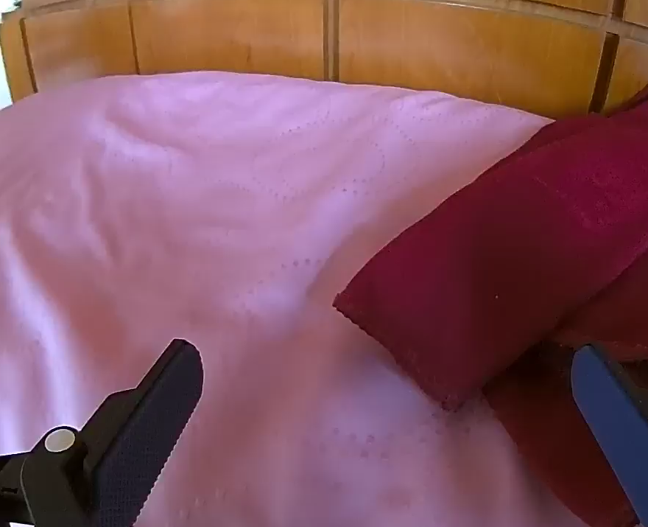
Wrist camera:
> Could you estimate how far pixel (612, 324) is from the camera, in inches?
8.3 in
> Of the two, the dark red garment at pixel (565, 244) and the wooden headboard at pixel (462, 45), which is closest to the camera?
the dark red garment
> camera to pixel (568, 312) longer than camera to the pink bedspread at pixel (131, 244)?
no
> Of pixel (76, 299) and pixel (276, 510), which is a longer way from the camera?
pixel (76, 299)
